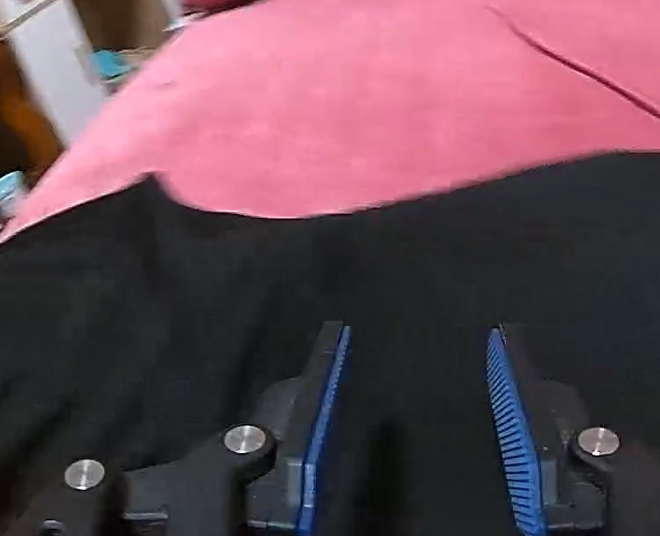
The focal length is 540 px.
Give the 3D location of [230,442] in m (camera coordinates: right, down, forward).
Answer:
(-0.016, 0.028, 0.081)

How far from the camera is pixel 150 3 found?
2091 mm

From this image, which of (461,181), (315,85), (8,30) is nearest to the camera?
(461,181)

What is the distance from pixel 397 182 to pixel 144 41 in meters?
2.33

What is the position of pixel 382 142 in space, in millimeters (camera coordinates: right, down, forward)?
(34, -82, 344)

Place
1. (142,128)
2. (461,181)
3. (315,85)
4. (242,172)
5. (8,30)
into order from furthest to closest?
(8,30) > (142,128) > (315,85) > (242,172) > (461,181)

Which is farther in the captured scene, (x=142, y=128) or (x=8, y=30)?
(x=8, y=30)

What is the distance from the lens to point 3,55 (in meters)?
1.24

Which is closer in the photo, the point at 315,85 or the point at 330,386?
the point at 330,386

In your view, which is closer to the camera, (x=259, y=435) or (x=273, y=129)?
(x=259, y=435)

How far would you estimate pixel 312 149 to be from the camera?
366 mm

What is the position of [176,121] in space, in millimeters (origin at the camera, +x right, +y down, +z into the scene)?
(-151, -135, 490)

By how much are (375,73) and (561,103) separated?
166 millimetres

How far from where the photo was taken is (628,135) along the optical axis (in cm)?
26.8

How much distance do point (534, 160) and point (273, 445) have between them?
0.25m

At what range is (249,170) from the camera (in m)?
0.37

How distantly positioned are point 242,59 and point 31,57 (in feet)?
3.92

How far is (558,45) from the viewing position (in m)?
0.36

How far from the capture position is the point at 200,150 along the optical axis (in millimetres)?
423

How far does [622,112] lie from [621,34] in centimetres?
12.3

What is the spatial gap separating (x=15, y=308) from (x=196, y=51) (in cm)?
45.0

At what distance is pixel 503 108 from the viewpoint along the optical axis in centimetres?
32.6

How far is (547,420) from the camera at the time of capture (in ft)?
0.27
